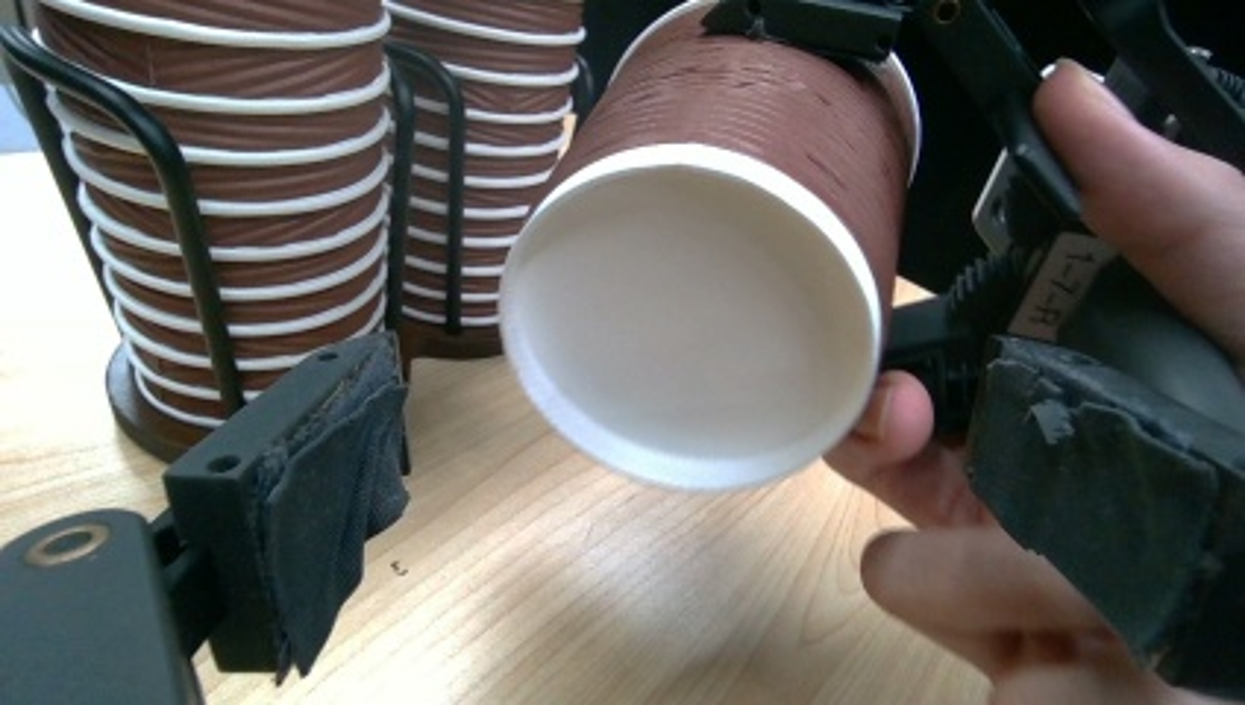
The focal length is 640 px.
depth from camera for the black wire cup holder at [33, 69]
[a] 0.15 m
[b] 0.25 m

a

